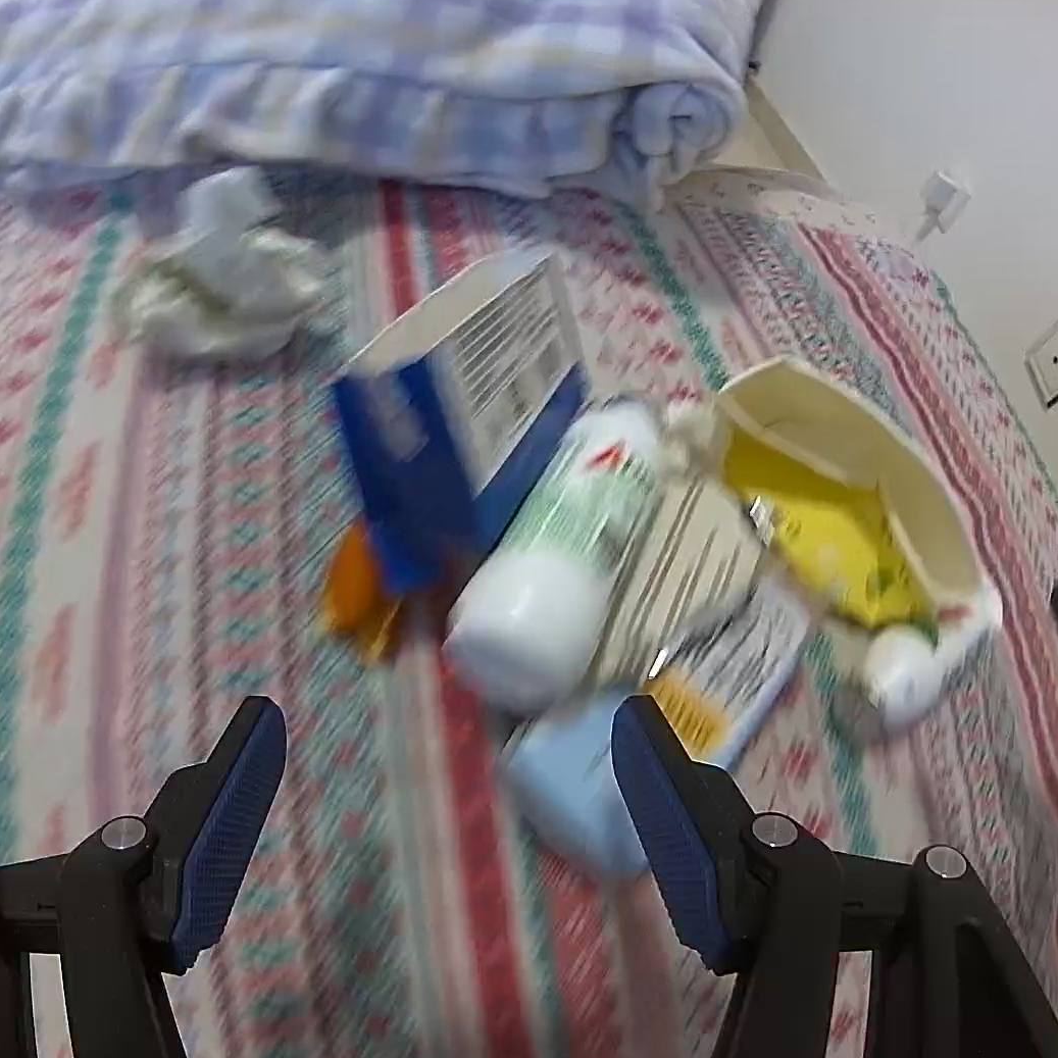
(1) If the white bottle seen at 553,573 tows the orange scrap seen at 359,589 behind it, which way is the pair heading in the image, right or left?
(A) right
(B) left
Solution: A
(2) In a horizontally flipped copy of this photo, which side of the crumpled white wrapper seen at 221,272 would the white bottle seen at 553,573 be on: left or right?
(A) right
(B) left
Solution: B
